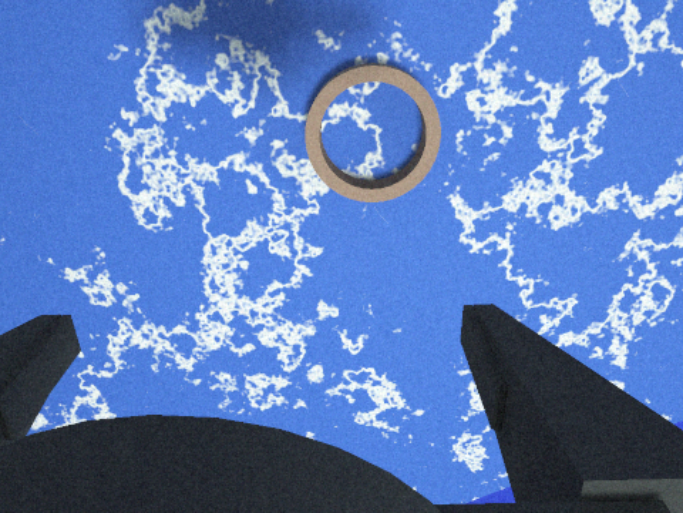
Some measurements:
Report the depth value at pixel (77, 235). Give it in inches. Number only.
17.2
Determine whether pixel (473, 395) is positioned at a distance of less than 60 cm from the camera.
yes
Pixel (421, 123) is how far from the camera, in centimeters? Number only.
39.6
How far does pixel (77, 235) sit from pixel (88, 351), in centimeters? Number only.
11.5
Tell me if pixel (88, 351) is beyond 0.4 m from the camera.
yes
